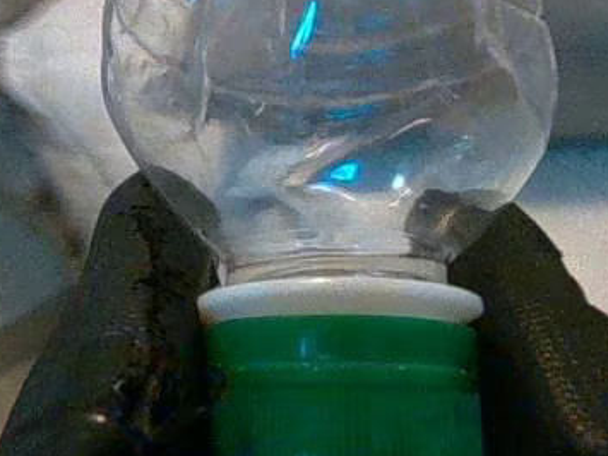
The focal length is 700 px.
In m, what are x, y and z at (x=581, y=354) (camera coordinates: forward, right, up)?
(0.065, 0.025, -0.011)

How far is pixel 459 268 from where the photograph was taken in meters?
0.078

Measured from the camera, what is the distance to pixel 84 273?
73mm

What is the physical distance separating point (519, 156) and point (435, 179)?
13mm

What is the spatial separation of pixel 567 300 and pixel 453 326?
0.042 feet

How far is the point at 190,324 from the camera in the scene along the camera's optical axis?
6.8 centimetres

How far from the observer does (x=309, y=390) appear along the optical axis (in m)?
0.062

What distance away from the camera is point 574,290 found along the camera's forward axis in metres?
0.073

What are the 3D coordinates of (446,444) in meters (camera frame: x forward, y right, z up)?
(0.064, 0.012, -0.019)

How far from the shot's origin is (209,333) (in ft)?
0.224

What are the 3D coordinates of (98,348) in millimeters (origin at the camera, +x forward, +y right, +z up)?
(62, -18, -11)

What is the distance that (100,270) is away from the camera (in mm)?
71

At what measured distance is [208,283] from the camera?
0.073 meters

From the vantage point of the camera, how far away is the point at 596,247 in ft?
1.040

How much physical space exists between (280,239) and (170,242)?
0.013 meters

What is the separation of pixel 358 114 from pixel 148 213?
0.026m
